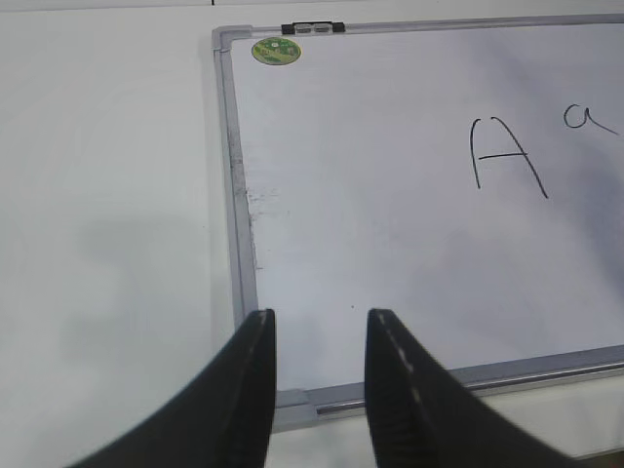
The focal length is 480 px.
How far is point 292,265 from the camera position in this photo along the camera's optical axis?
364 millimetres

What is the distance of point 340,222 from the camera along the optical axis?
1.289 ft

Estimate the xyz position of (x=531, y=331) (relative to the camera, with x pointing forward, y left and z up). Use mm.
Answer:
(340, -155, -80)

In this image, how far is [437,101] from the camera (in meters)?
0.499

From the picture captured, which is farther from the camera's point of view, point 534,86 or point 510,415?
point 534,86

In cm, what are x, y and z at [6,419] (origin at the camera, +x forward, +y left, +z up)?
(29.2, 18.5, -12.2)

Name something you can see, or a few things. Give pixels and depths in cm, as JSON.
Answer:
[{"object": "pale desk", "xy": [108, 244], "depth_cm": 37.7}]

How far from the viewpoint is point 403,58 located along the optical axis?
0.547m

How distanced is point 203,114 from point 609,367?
40.1 cm

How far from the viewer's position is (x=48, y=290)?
349 mm

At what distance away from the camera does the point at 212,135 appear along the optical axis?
0.461 m

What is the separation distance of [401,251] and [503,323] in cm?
8.9

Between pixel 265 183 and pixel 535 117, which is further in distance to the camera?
pixel 535 117

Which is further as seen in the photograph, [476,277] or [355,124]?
[355,124]

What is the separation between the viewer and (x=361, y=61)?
53.8 cm

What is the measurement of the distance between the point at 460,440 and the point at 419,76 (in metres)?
0.504

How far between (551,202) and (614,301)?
9.7 centimetres

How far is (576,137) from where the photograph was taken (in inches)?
18.65
